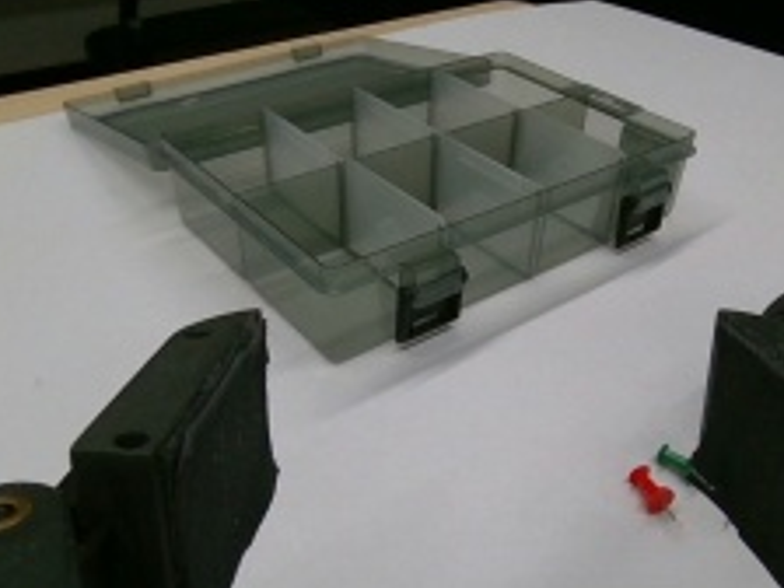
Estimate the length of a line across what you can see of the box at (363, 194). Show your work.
Real size ~ 22.1 cm
Edge pixels: (192, 233), (677, 124)
Size in pixels = sqrt((677 - 192)**2 + (233 - 124)**2) = 497 px
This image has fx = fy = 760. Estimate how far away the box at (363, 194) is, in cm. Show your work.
Distance from the camera = focal length * real size / size in pixels = 760 * 22.1 / 497 = 33.8 cm
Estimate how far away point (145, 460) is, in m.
0.070
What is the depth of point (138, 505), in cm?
7.1
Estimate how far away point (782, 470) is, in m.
0.089
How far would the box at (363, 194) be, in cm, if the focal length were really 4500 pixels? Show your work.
Distance from the camera = focal length * real size / size in pixels = 4500 * 22.1 / 497 = 200.1 cm
